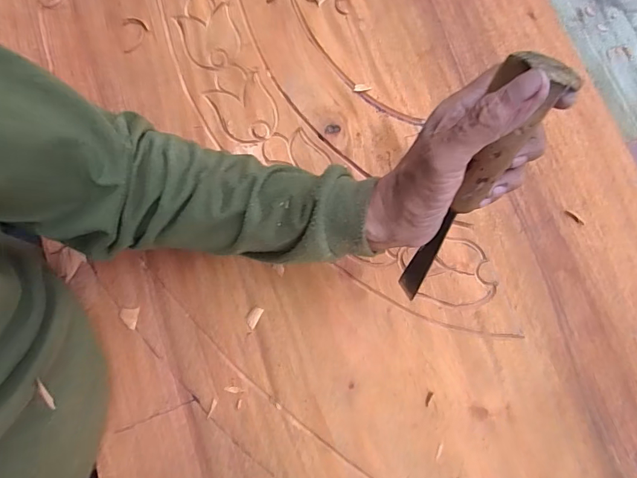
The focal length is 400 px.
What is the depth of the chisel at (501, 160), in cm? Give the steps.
Edge pixels: (570, 68), (399, 284)
True size: about 19.6 cm
Apparent size = sqrt((570 - 399)^2 + (284 - 68)^2) = 275 px
Depth = focal length * true size / apparent size = 400 * 19.6 / 275 = 28.5 cm
